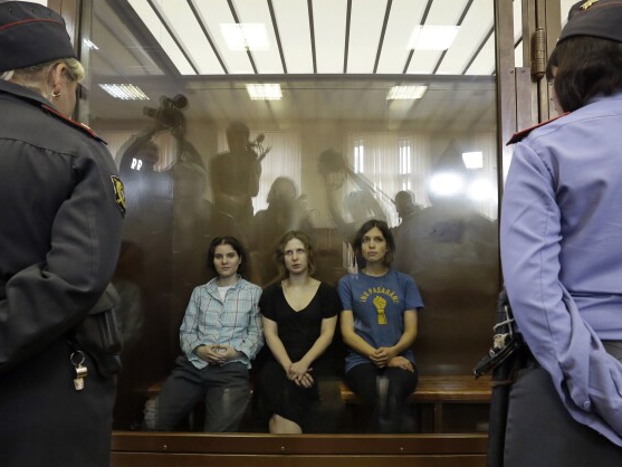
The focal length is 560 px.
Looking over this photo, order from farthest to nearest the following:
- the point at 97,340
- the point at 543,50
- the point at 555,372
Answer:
the point at 543,50 > the point at 97,340 > the point at 555,372

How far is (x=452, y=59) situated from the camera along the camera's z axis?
241 cm

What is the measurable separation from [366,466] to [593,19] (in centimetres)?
147

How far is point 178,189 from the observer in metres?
2.54

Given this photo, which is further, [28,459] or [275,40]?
[275,40]

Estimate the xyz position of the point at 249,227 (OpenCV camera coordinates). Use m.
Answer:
(-0.29, -0.03, 2.61)

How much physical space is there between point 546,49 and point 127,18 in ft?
4.92

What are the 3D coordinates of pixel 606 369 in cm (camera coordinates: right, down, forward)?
(47, 21, 86)

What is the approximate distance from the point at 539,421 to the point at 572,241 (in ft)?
1.05

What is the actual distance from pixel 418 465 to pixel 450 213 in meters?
1.14

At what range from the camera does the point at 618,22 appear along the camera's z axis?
3.30ft

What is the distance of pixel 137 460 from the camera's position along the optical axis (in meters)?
1.85

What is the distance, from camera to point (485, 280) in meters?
2.30

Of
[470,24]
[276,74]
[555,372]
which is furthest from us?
[276,74]

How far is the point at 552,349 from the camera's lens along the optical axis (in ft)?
2.96

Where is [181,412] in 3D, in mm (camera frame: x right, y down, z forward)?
(-500, 692, 2130)

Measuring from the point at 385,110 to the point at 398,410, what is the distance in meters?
1.38

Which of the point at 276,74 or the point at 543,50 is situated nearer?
the point at 543,50

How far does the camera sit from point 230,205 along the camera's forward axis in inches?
103

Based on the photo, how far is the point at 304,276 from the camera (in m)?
2.55

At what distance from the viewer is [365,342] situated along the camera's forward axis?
2406 millimetres

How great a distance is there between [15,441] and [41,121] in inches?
23.7

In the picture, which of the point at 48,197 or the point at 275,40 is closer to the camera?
the point at 48,197
